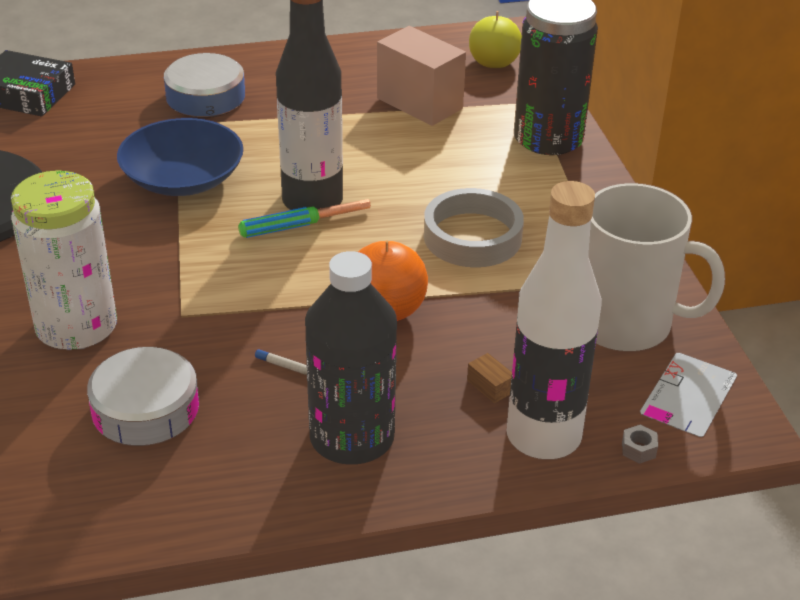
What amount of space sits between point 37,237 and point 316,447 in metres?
0.274

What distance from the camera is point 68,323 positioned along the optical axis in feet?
3.593

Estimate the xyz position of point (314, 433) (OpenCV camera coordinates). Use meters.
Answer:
(-0.066, 0.103, 1.025)

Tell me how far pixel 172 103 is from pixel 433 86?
279mm

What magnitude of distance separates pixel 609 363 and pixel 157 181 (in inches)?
19.12

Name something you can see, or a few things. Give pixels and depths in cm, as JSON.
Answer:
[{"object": "can", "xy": [143, 396], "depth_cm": 102.9}]

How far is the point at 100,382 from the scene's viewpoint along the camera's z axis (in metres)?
1.040

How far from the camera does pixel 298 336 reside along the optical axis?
3.739ft

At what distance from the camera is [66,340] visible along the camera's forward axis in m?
1.107

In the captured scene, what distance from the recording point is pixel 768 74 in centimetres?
216.9

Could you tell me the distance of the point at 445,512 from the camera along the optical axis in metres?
0.989

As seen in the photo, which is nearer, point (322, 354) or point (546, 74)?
point (322, 354)

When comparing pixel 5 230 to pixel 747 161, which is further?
pixel 747 161

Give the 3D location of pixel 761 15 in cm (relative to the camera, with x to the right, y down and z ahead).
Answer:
(57.1, -44.9, 209.3)

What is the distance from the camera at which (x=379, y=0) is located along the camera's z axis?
135.99 inches

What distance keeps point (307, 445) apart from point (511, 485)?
16.3cm

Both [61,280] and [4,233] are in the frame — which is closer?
[61,280]

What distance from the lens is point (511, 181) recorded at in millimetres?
1322
